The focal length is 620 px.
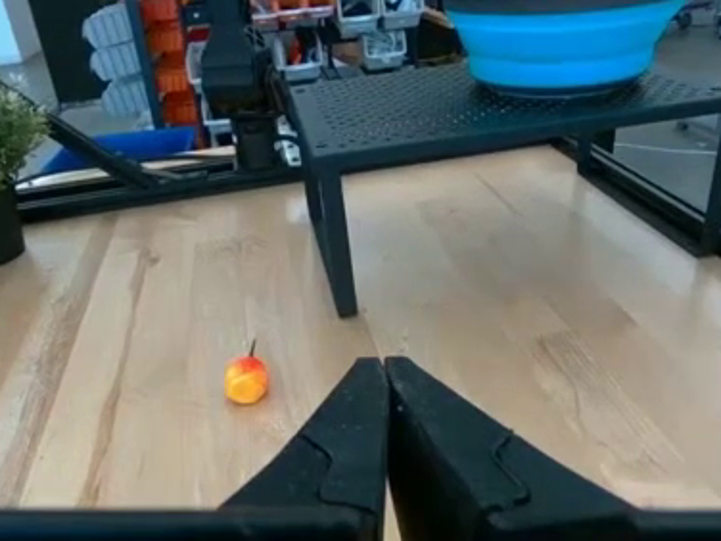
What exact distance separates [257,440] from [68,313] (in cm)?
25.2

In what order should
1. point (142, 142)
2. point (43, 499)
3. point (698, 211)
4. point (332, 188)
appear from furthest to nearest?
point (142, 142) → point (698, 211) → point (332, 188) → point (43, 499)

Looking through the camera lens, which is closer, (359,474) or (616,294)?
(359,474)

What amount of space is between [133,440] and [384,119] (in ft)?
0.978

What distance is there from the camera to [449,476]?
0.067 meters

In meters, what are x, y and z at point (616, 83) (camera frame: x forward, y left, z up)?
(0.482, -0.194, 0.142)

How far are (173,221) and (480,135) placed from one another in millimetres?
384

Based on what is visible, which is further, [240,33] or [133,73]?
[133,73]

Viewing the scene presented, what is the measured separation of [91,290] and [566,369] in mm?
417

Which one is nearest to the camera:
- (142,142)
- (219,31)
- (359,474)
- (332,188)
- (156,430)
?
(359,474)

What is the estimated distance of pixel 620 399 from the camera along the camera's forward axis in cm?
39.2

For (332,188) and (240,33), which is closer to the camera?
(332,188)

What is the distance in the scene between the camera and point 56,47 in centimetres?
374.1

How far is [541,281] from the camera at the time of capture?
1.700ft

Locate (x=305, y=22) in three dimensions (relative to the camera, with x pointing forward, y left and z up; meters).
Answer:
(2.269, 0.205, 0.917)

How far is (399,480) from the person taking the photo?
0.289 ft

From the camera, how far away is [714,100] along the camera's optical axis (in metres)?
0.458

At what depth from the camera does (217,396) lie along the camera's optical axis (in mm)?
420

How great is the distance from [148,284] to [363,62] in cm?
198.2

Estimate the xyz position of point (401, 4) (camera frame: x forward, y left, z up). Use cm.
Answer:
(223.9, -14.5, 95.8)

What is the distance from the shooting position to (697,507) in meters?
0.320

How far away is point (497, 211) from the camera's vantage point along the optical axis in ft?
2.105

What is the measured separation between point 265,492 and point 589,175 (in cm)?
69.9
